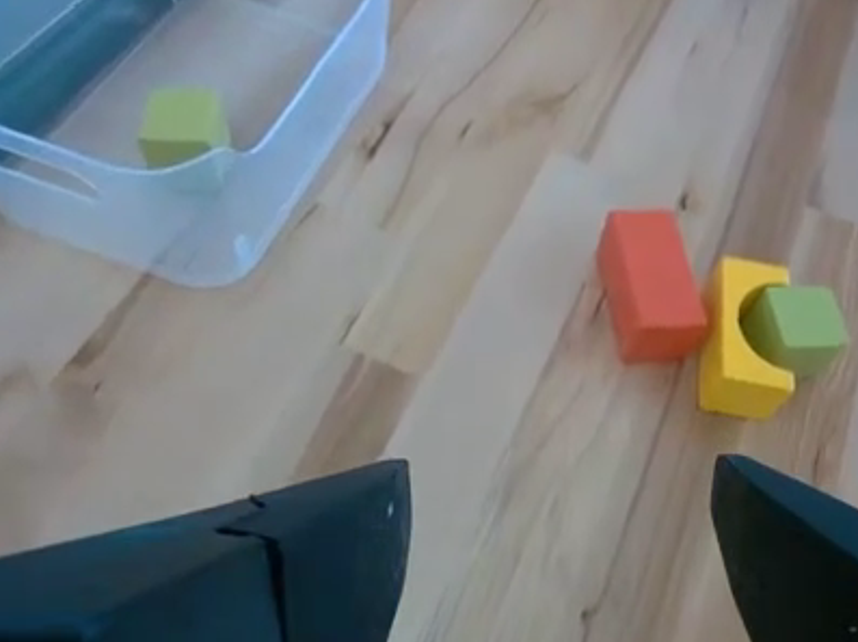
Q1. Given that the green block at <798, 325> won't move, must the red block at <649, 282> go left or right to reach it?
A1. Right.

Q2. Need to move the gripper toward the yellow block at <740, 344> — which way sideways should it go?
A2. Right.

